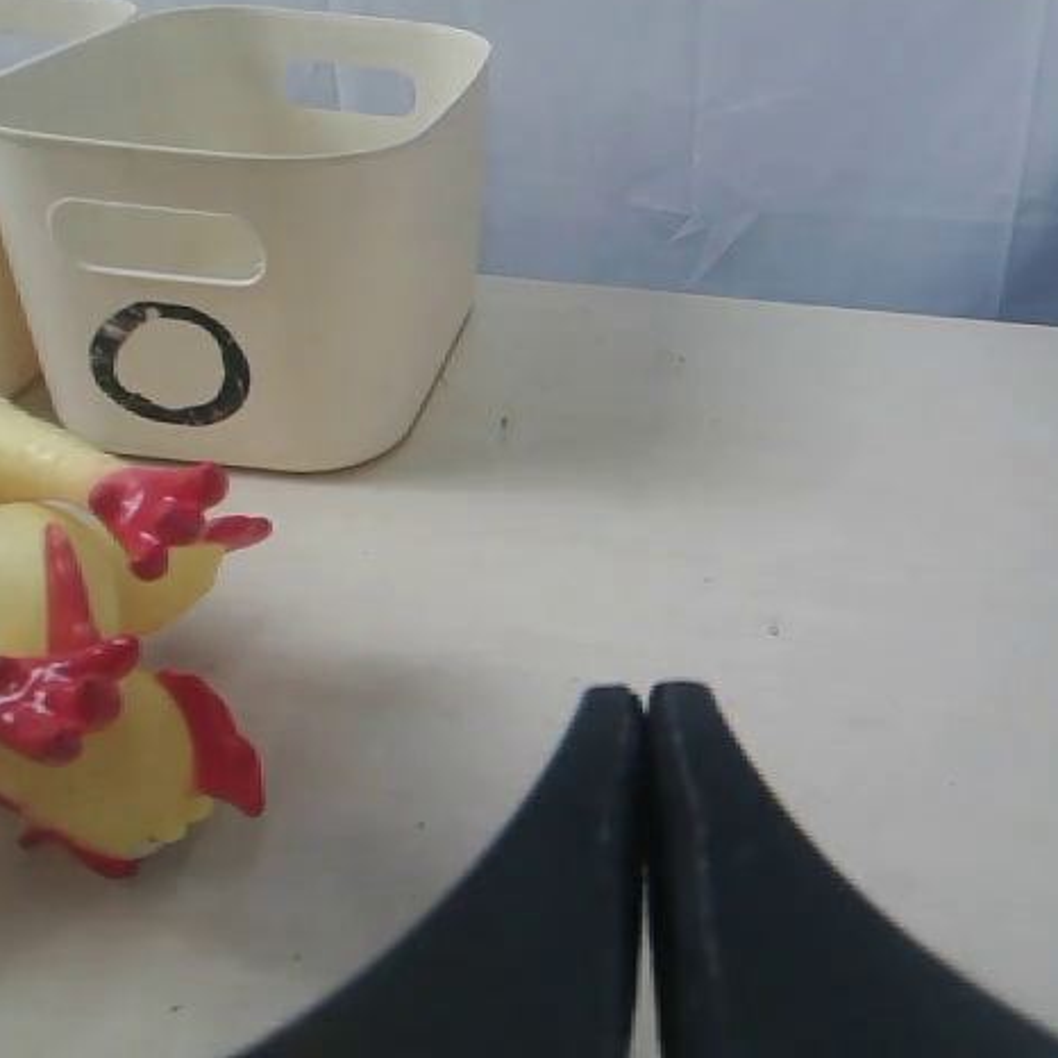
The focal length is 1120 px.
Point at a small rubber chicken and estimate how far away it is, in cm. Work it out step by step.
Location: (107, 752)
Edges: (96, 450), (96, 868)
Size in the image = 868 - 450 = 418 px
True size ≈ 11.6 cm
Distance = focal length × true size / size in the image = 1120 × 11.6 / 418 = 31.1 cm
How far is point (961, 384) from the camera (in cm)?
61.2
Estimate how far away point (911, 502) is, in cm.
50.8
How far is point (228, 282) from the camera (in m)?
0.425
